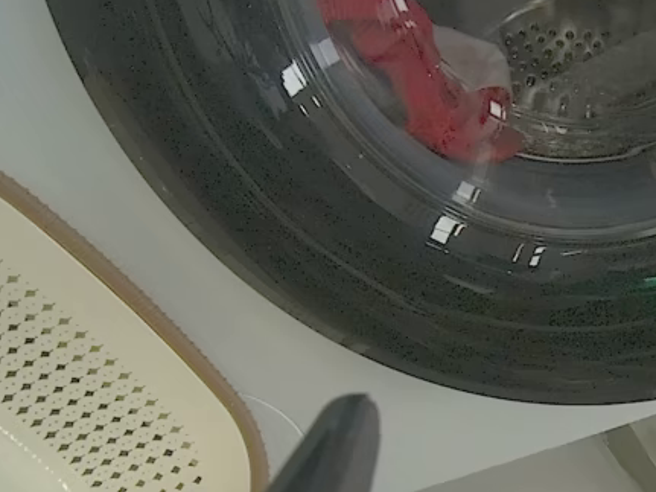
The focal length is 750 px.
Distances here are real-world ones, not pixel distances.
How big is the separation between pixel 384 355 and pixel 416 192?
10.2 cm

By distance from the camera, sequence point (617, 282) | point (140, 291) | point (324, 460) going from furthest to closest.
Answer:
point (140, 291) > point (617, 282) > point (324, 460)

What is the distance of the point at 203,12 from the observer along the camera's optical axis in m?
0.413

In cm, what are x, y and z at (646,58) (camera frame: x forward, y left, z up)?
(42.3, -18.6, 11.4)

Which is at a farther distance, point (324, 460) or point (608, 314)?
point (608, 314)

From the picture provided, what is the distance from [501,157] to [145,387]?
28.8 cm

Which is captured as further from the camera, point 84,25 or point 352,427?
point 84,25

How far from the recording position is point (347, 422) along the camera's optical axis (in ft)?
0.305

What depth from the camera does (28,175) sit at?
1.726 feet

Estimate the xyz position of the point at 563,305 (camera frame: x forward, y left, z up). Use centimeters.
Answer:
(42.6, -13.8, -3.5)

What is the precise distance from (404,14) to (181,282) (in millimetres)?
228

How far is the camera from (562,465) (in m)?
1.326

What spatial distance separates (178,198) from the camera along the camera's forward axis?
1.493ft

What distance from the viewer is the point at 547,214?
0.445m

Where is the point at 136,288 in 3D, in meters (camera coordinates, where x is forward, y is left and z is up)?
(0.527, 0.117, -0.030)

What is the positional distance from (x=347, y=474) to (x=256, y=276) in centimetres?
38.0

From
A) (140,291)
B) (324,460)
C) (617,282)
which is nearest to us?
(324,460)

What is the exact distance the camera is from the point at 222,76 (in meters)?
0.424

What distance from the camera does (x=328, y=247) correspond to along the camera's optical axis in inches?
17.70

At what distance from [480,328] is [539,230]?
2.74 inches

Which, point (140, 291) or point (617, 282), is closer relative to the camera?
point (617, 282)

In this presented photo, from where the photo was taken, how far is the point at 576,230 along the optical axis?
42.8cm

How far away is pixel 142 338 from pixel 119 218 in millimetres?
79
